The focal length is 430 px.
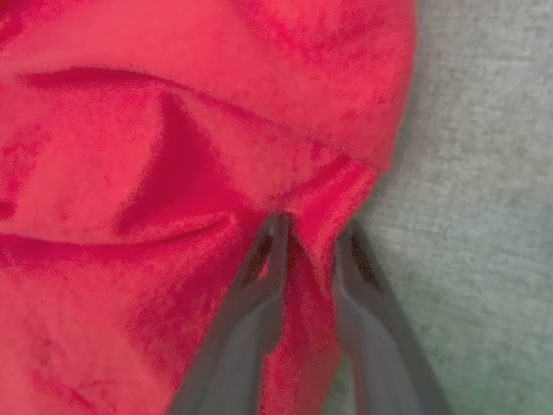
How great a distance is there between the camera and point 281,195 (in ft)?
0.340

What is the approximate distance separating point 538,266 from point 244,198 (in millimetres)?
70

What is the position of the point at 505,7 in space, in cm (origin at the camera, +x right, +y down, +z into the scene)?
(5.4, -4.7, 9.5)

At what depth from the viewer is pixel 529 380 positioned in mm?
81

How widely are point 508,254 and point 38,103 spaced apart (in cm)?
13.6

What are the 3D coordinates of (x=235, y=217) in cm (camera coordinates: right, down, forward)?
(-1.0, 0.3, 11.0)

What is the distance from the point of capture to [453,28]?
10.0 centimetres

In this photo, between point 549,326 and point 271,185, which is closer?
point 549,326

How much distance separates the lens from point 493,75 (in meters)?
0.093

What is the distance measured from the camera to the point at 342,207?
95 millimetres

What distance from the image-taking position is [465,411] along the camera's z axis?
86 mm

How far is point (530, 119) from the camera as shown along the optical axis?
0.088 metres

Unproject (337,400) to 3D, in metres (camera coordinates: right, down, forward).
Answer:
(0.014, 0.043, 0.094)

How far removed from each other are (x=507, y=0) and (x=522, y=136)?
0.034 meters

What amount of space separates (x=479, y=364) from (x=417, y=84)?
0.066 metres

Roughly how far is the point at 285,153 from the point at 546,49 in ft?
0.207

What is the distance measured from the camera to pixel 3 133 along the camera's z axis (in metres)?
0.138

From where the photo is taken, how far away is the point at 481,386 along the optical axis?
0.085 meters
